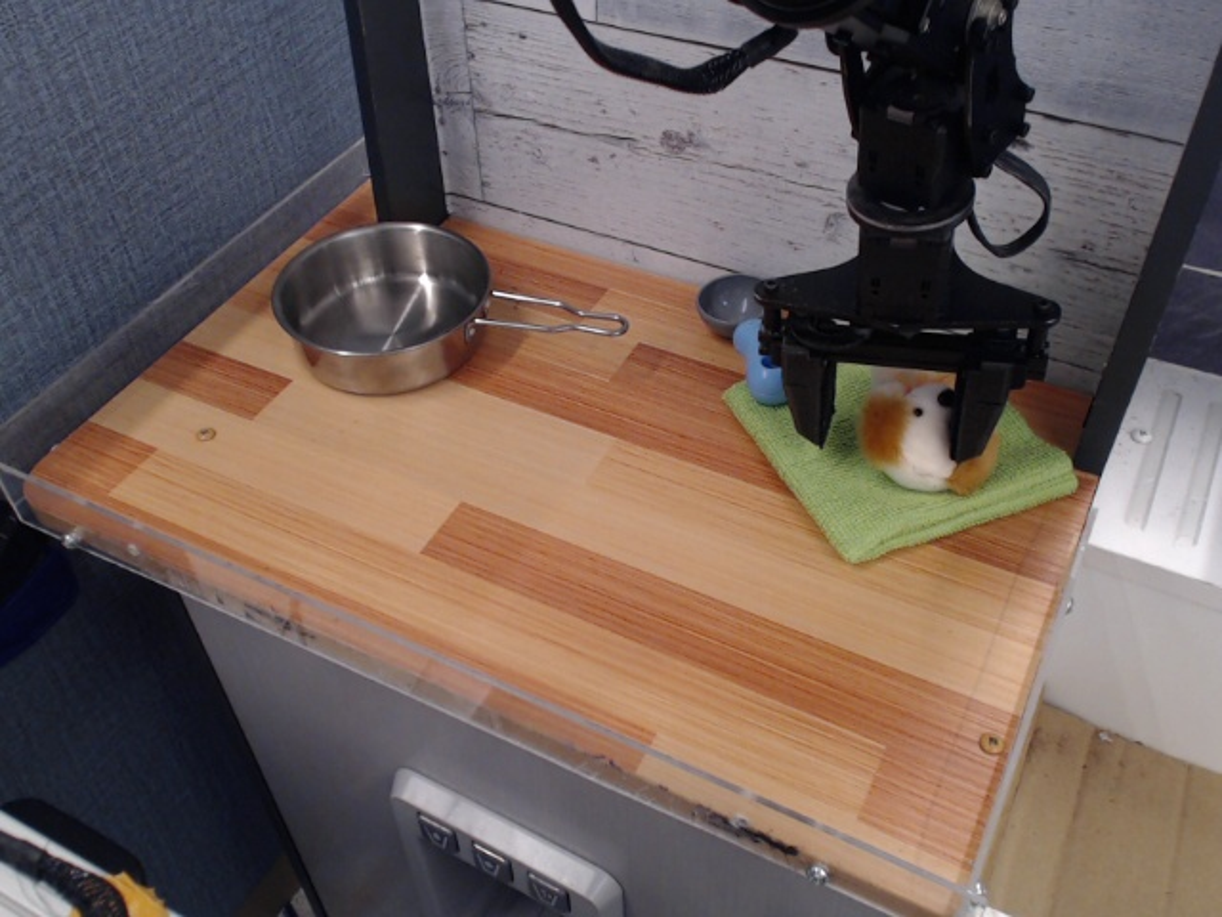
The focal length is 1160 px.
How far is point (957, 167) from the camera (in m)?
0.356
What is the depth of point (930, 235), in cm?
36.1
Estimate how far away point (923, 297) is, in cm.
38.7
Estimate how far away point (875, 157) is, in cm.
35.8
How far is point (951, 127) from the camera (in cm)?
34.0
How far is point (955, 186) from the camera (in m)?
0.362
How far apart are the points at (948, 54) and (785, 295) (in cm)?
11.7
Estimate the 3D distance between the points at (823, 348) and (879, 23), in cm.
15.0
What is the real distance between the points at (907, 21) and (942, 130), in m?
0.050
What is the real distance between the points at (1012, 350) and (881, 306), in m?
0.049
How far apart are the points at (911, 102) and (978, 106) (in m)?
0.022
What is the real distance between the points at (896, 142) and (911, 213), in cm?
2.4
